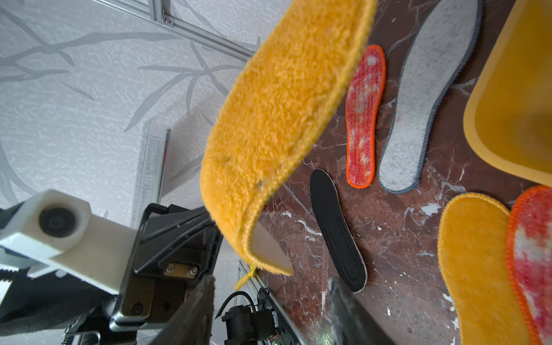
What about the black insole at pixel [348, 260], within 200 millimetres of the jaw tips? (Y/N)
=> N
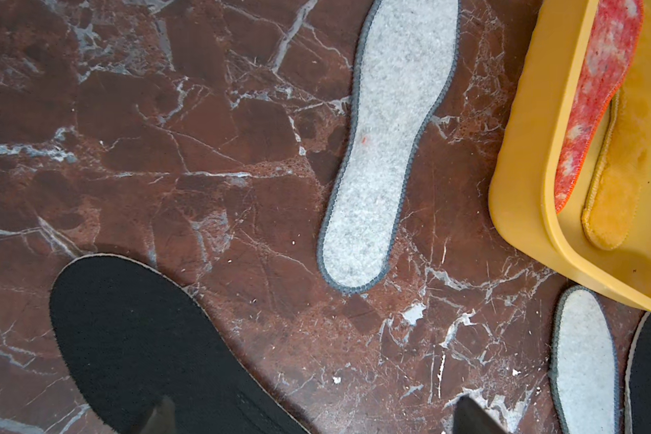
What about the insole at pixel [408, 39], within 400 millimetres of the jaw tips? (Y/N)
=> Y
